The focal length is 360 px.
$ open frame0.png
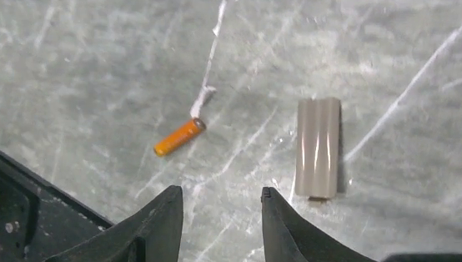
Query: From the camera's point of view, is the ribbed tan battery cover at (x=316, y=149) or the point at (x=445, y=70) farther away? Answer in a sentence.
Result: Looking at the point at (x=445, y=70) and the ribbed tan battery cover at (x=316, y=149), the one further back is the ribbed tan battery cover at (x=316, y=149).
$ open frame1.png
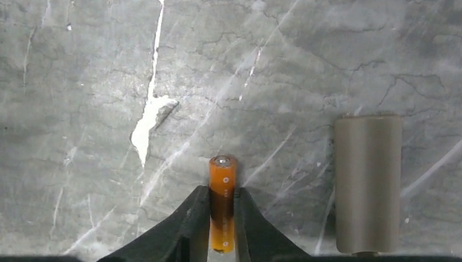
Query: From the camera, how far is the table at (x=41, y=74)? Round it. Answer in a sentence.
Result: The distance between the camera and the table at (x=41, y=74) comes out to 0.14 m.
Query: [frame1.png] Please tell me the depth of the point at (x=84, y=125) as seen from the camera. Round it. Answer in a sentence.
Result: The point at (x=84, y=125) appears at a camera distance of 0.15 m.
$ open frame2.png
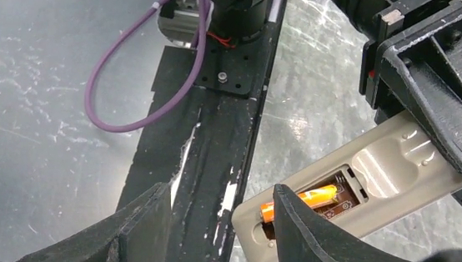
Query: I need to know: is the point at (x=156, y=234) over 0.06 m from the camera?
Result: Yes.
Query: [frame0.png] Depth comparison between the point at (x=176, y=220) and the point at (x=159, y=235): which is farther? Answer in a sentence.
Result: Out of the point at (x=176, y=220) and the point at (x=159, y=235), the one further from the camera is the point at (x=176, y=220).
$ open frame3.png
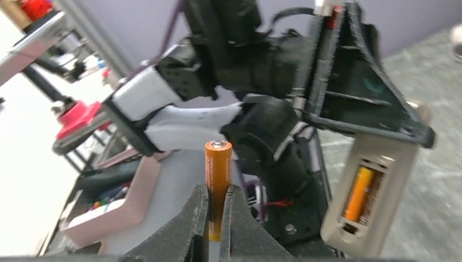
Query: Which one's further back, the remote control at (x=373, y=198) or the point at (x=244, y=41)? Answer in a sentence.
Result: Of the remote control at (x=373, y=198) and the point at (x=244, y=41), the more remote from the camera is the point at (x=244, y=41).
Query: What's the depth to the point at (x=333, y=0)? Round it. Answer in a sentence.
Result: Along the camera's viewing axis, the point at (x=333, y=0) is 0.31 m out.
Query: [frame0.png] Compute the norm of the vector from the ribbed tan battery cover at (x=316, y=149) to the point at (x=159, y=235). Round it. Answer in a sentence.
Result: distance from the ribbed tan battery cover at (x=316, y=149) to the point at (x=159, y=235) is roughly 0.13 m
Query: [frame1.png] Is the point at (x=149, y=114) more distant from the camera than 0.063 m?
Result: Yes.
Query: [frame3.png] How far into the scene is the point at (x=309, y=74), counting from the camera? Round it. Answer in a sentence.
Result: From the lens, the point at (x=309, y=74) is about 0.29 m away.
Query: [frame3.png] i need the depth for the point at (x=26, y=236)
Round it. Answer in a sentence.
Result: The camera sees the point at (x=26, y=236) at a depth of 2.42 m.
